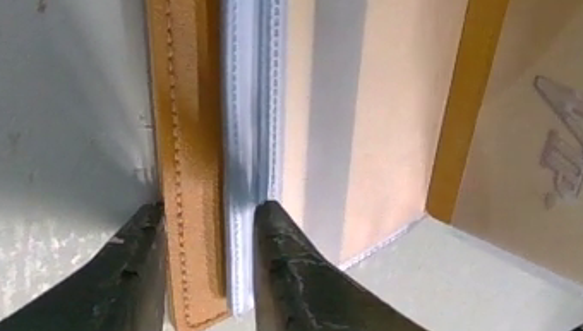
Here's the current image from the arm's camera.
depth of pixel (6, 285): 137 millimetres
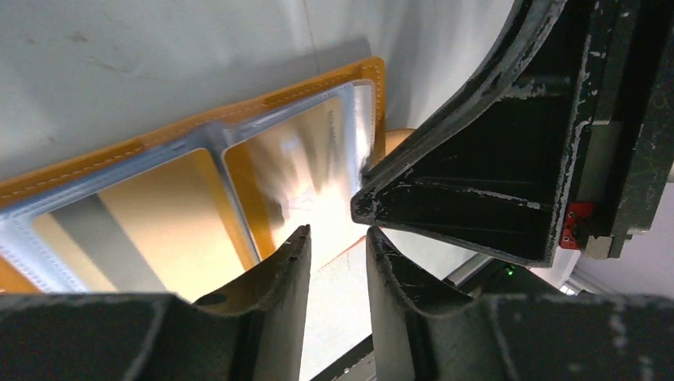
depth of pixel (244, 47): 120 millimetres
